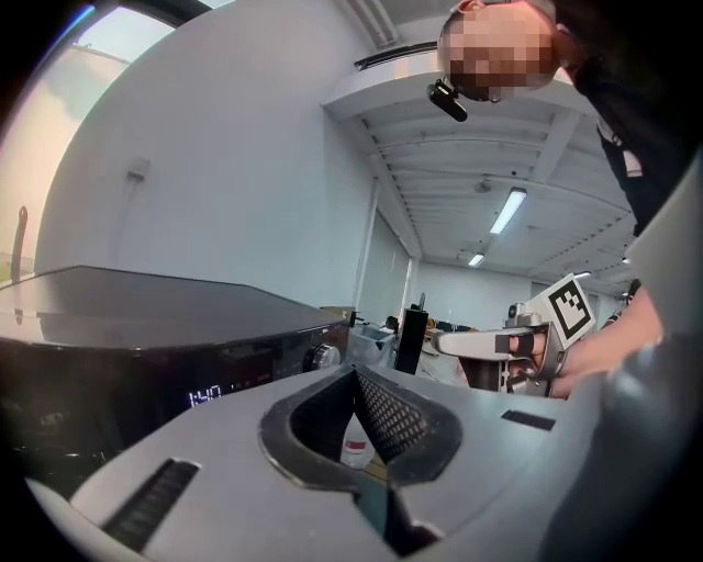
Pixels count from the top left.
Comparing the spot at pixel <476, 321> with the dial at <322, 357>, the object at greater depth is the spot at pixel <476, 321>.
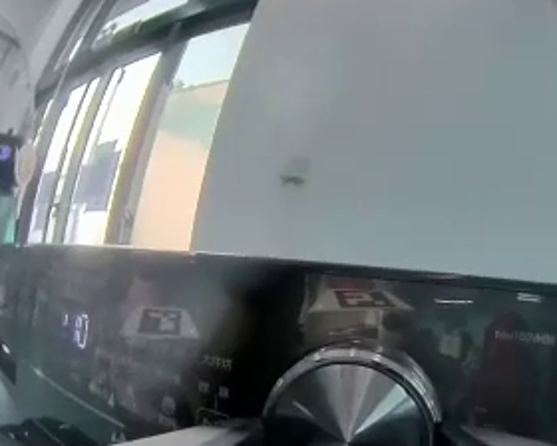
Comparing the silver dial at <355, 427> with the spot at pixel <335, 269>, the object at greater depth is the spot at pixel <335, 269>.
